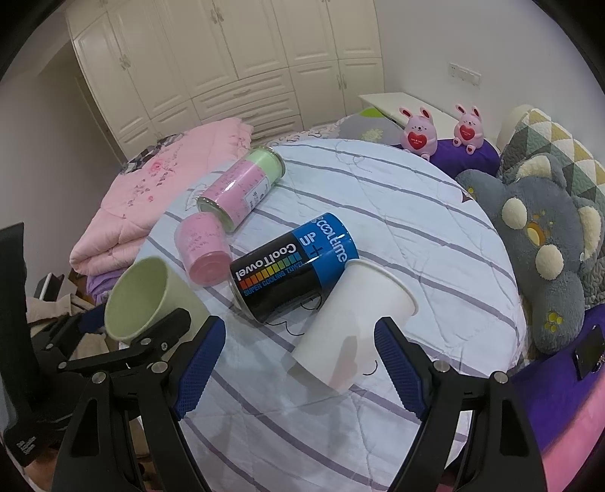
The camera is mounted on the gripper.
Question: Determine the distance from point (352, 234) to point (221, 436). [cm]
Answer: I'd say 25.5 cm.

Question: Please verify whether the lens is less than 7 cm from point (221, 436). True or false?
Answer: false

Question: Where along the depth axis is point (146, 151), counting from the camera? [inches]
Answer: It's about 43.5 in away.

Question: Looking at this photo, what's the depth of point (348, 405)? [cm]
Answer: Roughly 16.0 cm from the viewpoint.

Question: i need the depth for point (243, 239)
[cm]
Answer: I'd say 29.7 cm.

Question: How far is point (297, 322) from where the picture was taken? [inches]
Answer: Its depth is about 8.4 in.

